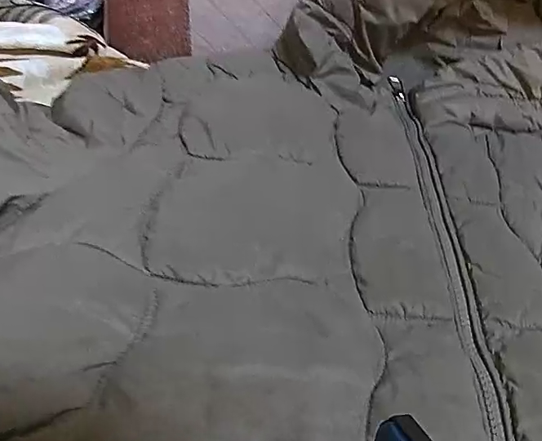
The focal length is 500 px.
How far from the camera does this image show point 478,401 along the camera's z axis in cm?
18.6

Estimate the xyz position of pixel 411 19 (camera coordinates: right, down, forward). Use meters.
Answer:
(0.111, -0.151, 0.350)

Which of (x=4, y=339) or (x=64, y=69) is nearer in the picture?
(x=4, y=339)

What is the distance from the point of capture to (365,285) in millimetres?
226

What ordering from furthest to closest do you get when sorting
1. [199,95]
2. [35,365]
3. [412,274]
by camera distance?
[199,95] > [412,274] > [35,365]

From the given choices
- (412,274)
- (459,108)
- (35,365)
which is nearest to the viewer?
(35,365)

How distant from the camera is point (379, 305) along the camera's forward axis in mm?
218

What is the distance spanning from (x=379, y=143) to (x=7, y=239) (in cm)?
23.8

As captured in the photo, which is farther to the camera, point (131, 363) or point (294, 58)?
point (294, 58)

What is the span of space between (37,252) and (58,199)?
0.036m

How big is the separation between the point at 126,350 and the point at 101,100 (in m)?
0.202

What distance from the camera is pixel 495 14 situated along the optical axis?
41.7 centimetres

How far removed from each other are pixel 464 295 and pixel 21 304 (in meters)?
0.202

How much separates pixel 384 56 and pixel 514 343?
9.85 inches

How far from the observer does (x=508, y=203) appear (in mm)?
304

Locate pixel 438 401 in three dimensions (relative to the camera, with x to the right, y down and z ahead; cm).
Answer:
(6.9, 6.8, 18.3)

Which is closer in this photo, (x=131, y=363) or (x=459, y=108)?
(x=131, y=363)

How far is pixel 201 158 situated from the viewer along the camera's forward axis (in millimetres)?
282

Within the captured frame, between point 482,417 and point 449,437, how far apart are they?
2.0 centimetres

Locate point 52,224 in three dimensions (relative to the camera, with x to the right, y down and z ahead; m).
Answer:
(-0.100, 0.001, 0.217)

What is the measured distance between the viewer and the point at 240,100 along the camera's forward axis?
335 millimetres

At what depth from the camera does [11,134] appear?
246 millimetres

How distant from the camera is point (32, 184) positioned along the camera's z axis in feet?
0.748
